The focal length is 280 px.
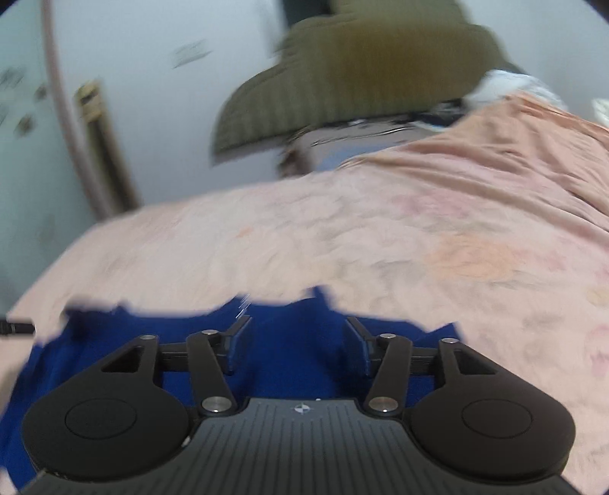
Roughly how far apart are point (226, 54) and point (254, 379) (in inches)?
53.62

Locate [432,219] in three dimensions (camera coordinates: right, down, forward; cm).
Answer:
(16.6, -4.5, 33.2)

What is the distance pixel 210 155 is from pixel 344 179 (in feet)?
3.216

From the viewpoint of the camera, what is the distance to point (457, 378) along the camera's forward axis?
63 mm

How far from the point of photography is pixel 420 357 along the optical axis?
8.4 centimetres

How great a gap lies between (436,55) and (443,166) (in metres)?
1.207

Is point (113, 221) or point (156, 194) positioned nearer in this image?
point (113, 221)

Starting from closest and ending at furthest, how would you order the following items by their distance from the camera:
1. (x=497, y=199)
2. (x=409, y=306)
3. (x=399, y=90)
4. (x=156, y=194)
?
(x=409, y=306), (x=497, y=199), (x=399, y=90), (x=156, y=194)

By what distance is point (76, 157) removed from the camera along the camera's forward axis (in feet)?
3.576

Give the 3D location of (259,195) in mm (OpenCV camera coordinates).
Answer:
(-80, -114, 533)

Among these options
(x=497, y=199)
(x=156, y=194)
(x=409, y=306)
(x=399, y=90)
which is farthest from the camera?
(x=156, y=194)

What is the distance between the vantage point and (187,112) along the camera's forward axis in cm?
114.4

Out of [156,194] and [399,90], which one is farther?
[156,194]

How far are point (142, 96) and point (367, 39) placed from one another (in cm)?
110.3

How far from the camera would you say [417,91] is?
118.6 centimetres

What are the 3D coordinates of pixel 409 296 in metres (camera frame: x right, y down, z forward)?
(0.095, 0.037, 0.236)

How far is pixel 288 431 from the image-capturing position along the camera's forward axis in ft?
0.160

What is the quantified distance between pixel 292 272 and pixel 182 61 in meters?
1.282

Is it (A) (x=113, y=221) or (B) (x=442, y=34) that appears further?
(B) (x=442, y=34)

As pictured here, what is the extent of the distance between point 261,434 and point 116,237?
638 mm

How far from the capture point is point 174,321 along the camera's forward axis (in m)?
0.271

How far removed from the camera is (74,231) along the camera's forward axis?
105.7 centimetres

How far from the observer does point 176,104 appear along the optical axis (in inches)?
43.92
